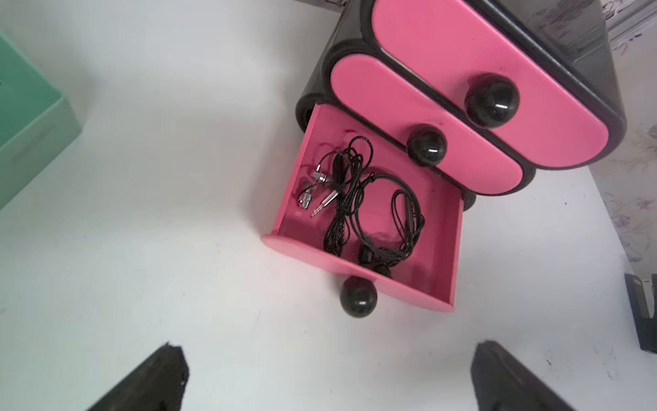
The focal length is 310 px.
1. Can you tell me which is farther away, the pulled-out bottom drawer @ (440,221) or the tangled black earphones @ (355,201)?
pulled-out bottom drawer
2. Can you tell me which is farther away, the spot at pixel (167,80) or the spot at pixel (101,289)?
spot at pixel (167,80)
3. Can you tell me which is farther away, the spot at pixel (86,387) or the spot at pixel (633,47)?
spot at pixel (633,47)
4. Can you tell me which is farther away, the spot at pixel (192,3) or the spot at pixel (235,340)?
spot at pixel (192,3)
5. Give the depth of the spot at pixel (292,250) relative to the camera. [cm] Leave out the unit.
24.5
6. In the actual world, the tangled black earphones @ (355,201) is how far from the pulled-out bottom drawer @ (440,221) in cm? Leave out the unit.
10.8
